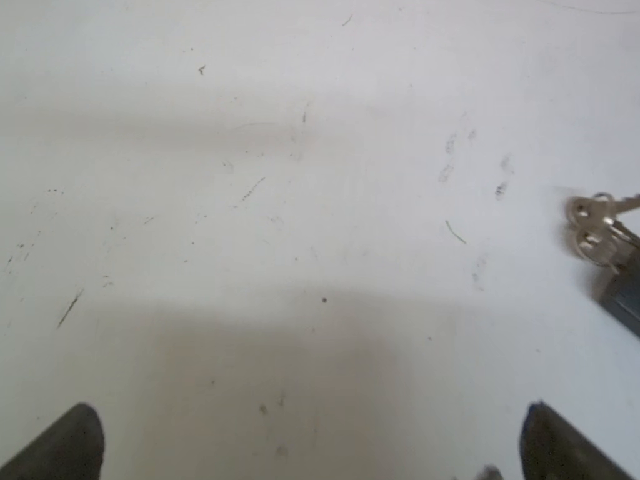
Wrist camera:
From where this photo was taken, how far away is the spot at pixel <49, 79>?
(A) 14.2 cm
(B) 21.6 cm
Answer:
B
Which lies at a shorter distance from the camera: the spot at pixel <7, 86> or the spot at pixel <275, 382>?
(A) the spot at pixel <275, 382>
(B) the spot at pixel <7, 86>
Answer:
A
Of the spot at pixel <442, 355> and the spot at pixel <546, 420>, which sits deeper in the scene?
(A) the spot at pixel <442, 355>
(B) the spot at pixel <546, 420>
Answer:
A
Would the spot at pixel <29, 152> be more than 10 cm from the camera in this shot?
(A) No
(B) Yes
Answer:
B
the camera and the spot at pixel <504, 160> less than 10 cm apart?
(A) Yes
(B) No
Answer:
B
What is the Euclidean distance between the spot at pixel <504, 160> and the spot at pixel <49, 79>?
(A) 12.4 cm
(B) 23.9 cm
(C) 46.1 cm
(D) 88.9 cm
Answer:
B
